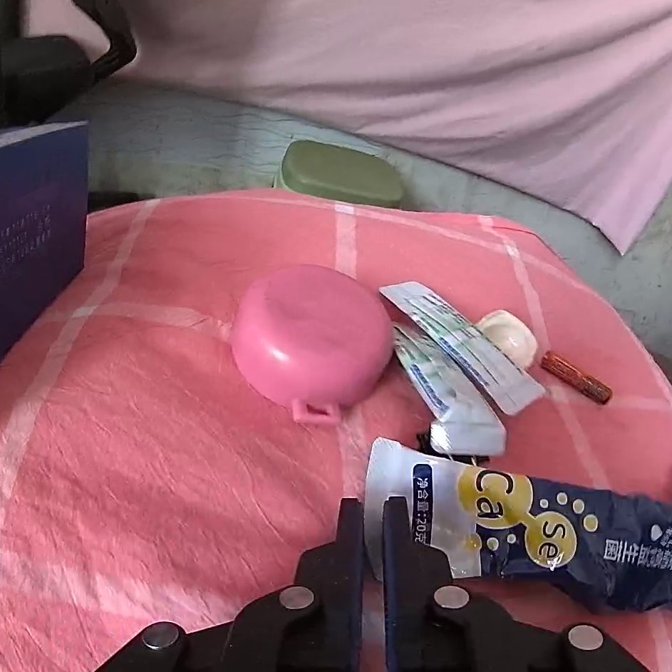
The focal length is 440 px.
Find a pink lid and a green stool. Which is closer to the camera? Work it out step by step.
Pink lid: at (311, 336), depth ≈ 13.5 cm
Green stool: at (315, 168), depth ≈ 70.8 cm
Comparison: 13.5 < 70.8
Answer: pink lid
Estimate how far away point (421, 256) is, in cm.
21.1
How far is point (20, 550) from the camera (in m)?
0.08
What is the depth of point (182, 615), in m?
0.09
